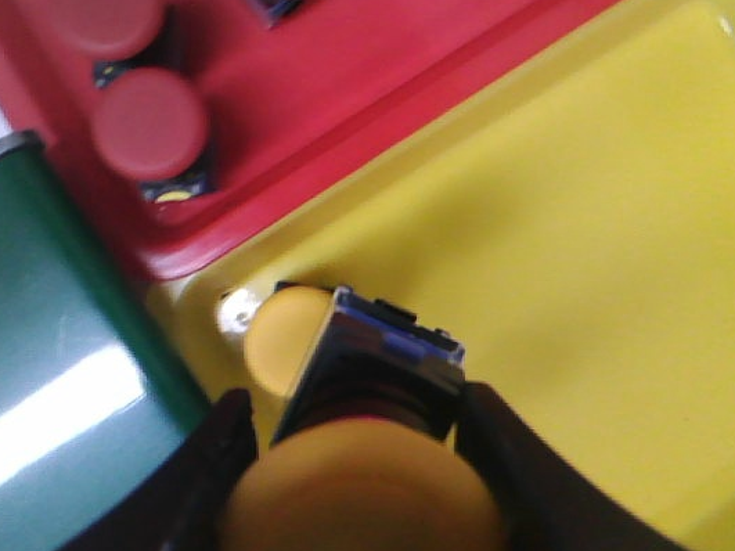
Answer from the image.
Input: Find the real distance, not the image one, between the spot at [579, 212] and the spot at [241, 191]. Tell me briefly.
Output: That's roughly 160 millimetres.
Input: How much distance separates the camera from the spot at [674, 471]? Tell me briefly.
Output: Looks like 337 millimetres.
Input: Is the distance from the camera to the spot at [684, 21] smaller than the distance from the camera to the spot at [548, 521]?
Output: Nope
Input: Need to know the nearer one: the spot at [400, 465] or the spot at [579, 212]. Tell me briefly.
Output: The spot at [400, 465] is nearer the lens.
